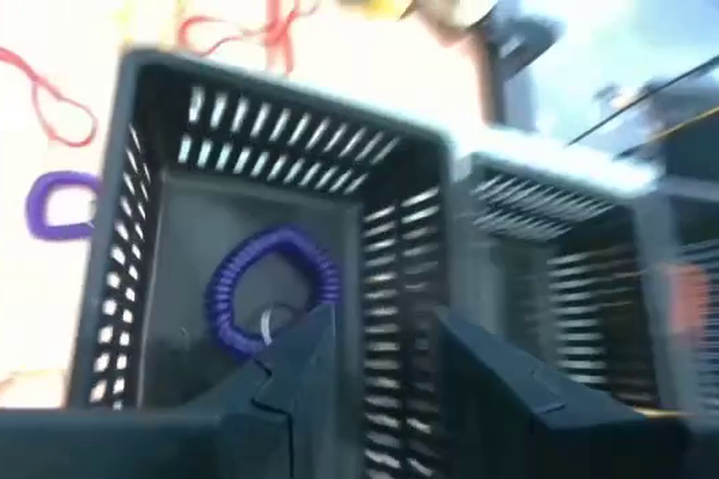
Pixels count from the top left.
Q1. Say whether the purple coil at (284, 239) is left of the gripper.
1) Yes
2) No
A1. 1) Yes

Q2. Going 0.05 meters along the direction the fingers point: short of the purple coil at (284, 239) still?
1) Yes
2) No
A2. 1) Yes

